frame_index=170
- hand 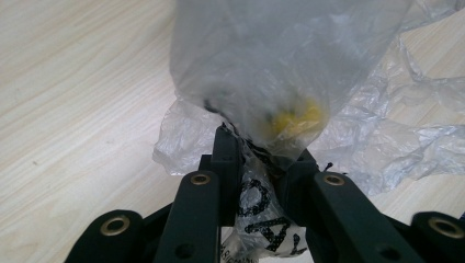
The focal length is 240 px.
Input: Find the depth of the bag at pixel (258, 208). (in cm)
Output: about 8.4 centimetres
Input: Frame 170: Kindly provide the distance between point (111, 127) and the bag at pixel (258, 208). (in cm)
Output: about 20.9 centimetres
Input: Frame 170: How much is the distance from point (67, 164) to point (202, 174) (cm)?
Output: about 21.5 centimetres
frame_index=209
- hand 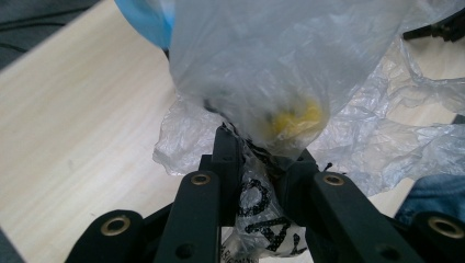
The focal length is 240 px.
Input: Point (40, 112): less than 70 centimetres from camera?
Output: yes
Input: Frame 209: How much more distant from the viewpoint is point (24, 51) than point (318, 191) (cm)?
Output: about 110.3 centimetres
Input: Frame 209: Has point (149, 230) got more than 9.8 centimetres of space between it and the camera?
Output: no
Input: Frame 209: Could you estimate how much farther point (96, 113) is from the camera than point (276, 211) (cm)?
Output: about 28.5 centimetres
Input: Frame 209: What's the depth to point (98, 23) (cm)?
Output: about 43.0 centimetres
